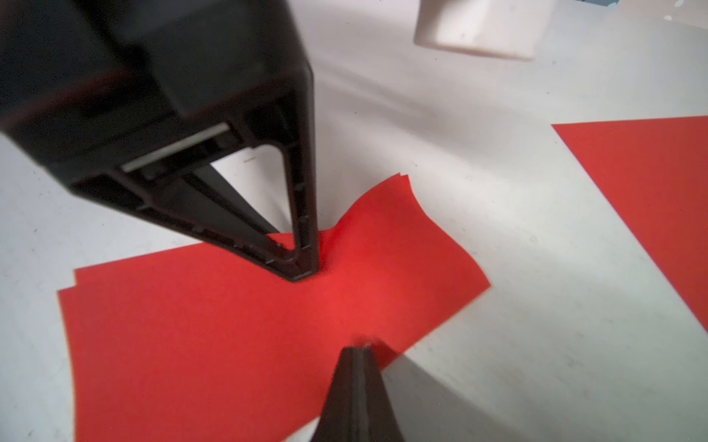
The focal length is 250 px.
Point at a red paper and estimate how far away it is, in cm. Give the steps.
Location: (205, 346)
Opposite edges: (74, 385), (478, 266)
Size in pixels = √((478 − 74)² + (385 − 266)²) = 421 px
Physical size ≈ 17.3 cm
Distance from the camera = focal length × physical size ÷ size in pixels = 250 × 17.3 ÷ 421 = 10.3 cm
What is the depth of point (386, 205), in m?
0.137
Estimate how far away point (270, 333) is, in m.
0.105
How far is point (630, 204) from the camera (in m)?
0.141
